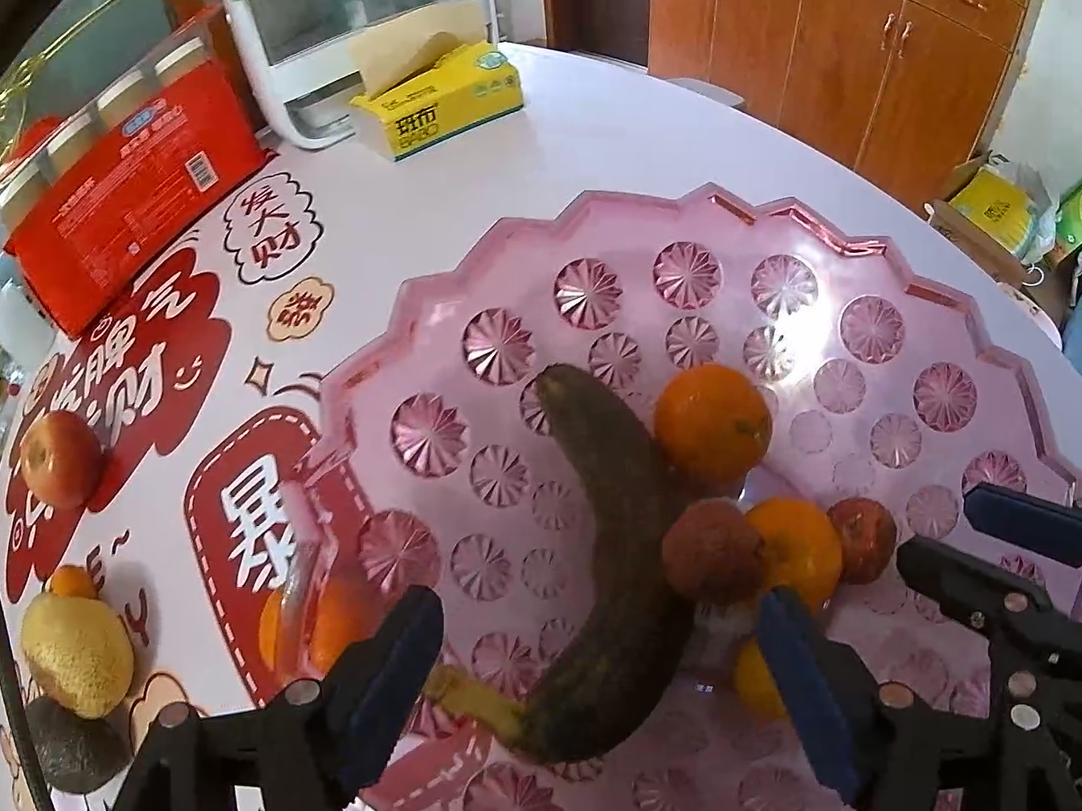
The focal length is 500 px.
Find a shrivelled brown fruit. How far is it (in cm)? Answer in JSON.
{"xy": [713, 551], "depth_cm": 13.1}
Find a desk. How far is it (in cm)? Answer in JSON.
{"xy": [597, 129], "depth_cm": 34.0}
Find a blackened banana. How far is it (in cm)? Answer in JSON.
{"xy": [613, 563], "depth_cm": 15.2}
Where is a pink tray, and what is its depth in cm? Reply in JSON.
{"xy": [677, 258], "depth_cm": 19.1}
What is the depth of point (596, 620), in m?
0.140
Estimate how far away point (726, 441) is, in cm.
16.6
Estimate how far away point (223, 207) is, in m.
0.337
